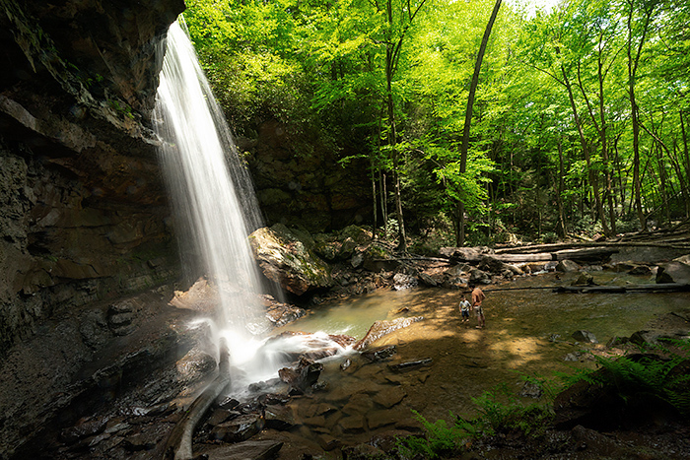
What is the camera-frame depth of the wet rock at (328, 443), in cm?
385.0
